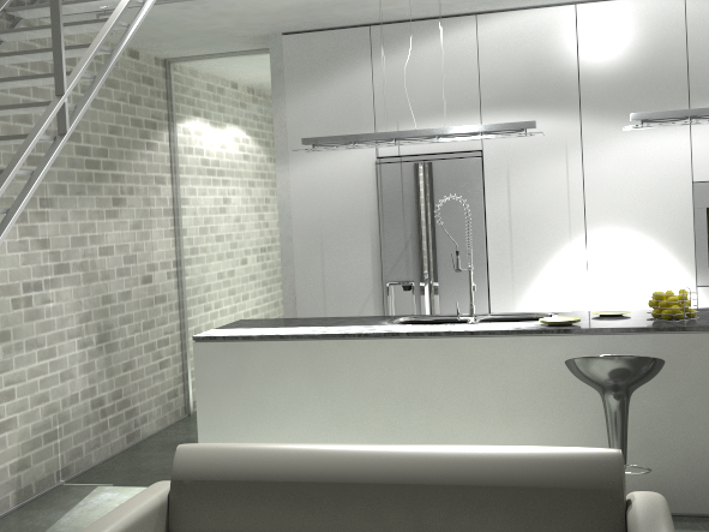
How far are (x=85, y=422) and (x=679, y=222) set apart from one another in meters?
4.23

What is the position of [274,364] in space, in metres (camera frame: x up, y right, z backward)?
(-0.56, -0.46, -6.02)

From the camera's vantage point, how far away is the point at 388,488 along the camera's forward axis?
416 centimetres

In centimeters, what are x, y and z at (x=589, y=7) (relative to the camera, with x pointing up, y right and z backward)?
(176, 160, -738)

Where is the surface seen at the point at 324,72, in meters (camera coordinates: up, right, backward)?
(1.42, -0.22, -7.80)

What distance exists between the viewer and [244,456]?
14.3 feet

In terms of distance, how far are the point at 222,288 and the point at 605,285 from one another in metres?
3.09

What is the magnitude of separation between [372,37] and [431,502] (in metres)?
4.41

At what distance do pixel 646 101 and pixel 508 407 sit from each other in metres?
2.70

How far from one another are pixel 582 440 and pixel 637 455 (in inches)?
11.1

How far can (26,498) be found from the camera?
6329mm

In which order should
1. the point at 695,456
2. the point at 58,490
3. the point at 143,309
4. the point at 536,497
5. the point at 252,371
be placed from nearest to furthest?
the point at 536,497 → the point at 695,456 → the point at 252,371 → the point at 58,490 → the point at 143,309

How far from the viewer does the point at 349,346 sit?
592 centimetres

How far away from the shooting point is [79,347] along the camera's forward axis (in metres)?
7.07

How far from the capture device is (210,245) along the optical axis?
28.7 ft

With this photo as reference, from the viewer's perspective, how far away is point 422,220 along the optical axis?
7.65m

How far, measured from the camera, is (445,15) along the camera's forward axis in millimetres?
7581

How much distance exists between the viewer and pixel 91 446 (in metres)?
7.19

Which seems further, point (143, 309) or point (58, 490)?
point (143, 309)

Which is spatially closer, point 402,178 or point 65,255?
point 65,255

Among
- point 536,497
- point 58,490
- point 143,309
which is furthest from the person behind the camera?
point 143,309

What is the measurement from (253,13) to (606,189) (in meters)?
2.68

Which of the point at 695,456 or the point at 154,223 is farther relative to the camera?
the point at 154,223
